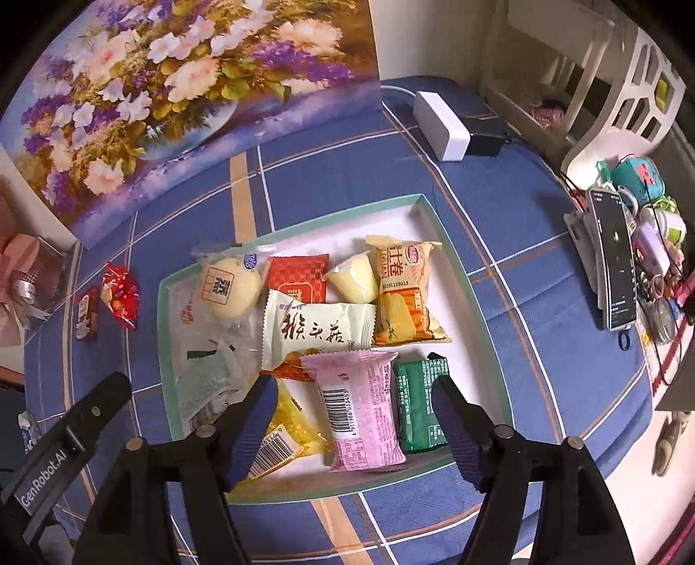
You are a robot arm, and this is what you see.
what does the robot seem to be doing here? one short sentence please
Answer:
it seems to be picking up or sorting wrapped snacks in a tray.
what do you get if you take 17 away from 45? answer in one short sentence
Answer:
45 minus 17 is 28.
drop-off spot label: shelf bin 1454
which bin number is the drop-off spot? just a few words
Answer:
shelf bin 1454
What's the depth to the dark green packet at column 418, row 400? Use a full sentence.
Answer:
The estimated depth of the dark green packet at column 418, row 400 from the camera is 18.4 cm.
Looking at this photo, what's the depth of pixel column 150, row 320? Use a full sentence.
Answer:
The range from the camera to pixel column 150, row 320 is 25.6 cm.
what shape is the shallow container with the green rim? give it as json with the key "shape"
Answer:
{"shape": "square"}
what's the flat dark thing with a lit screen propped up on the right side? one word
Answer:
phone
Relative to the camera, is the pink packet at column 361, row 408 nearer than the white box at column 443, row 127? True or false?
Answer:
true
